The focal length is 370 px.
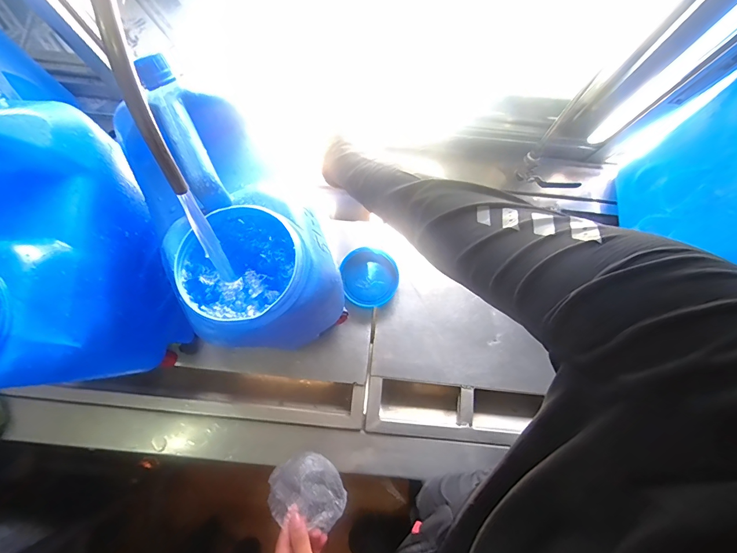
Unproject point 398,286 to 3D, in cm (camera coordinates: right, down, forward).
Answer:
(6.4, 2.1, 77.6)

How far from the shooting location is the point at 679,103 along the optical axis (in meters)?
0.68

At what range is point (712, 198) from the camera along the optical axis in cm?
57.4

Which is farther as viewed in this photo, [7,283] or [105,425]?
[105,425]

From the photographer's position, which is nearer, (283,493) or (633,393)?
(633,393)

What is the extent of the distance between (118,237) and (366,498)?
1.26 m

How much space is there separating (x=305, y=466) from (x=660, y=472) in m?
0.49

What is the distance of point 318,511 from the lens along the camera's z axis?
20.09 inches

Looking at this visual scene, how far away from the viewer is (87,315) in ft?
1.40

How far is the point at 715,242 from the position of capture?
55.9 centimetres

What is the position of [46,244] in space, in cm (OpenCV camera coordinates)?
(-35.2, -3.5, 40.1)

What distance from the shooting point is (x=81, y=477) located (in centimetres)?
113.2

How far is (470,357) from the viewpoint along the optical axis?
758mm

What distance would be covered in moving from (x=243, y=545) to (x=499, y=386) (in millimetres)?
998

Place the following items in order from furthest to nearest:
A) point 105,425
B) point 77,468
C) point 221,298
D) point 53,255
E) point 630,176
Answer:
point 77,468
point 630,176
point 105,425
point 53,255
point 221,298

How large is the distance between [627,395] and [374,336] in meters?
0.59

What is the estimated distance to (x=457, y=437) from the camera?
72.1 cm

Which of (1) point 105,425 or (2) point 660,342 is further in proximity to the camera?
(1) point 105,425

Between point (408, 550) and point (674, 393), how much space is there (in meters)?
0.49

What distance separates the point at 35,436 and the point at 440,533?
765 millimetres

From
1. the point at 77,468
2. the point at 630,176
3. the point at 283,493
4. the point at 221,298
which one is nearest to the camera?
the point at 221,298

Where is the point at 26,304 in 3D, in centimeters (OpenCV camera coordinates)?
(-34.1, 2.8, 36.7)

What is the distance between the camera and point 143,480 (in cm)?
120.8
